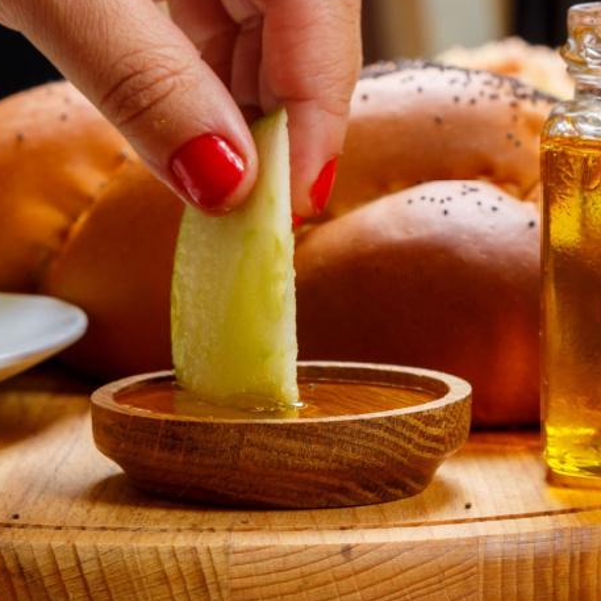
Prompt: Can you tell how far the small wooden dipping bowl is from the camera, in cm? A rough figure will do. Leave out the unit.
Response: 46

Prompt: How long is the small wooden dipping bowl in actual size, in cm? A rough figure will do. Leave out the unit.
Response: 7

